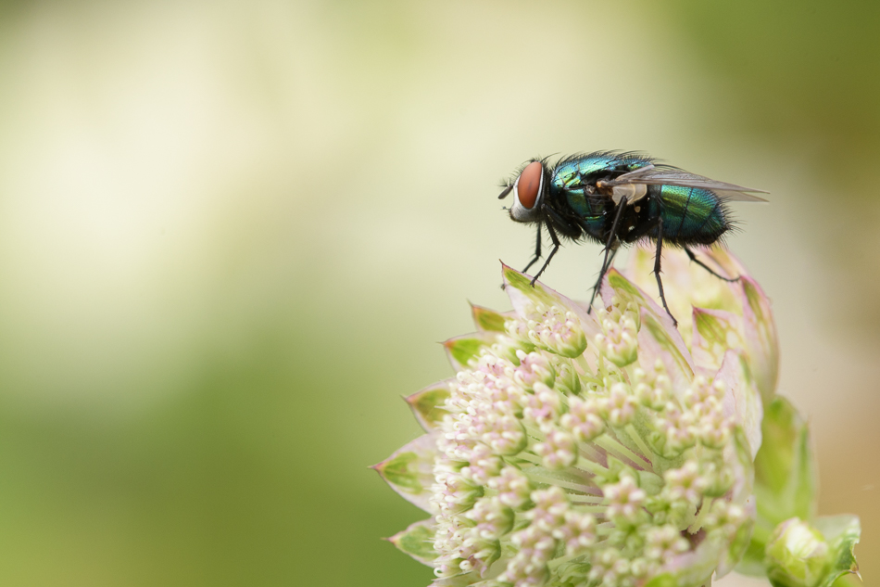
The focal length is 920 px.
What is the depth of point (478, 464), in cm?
3.2
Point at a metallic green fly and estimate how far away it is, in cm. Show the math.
Position in the image: (622, 205)
Opposite edges: (498, 196), (763, 201)
Apparent size = √((763 − 498)² + (201 − 196)²) = 265 px
True size ≈ 1.1 cm
Distance = focal length × true size ÷ apparent size = 920 × 1.1 ÷ 265 = 3.8 cm
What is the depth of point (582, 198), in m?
0.039
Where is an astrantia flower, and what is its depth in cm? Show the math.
Position in the image: (595, 437)
Opposite edges: (392, 540), (775, 342)
Apparent size = √((775 − 392)² + (540 − 342)²) = 431 px
True size ≈ 1.5 cm
Distance = focal length × true size ÷ apparent size = 920 × 1.5 ÷ 431 = 3.2 cm
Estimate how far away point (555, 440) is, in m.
0.031
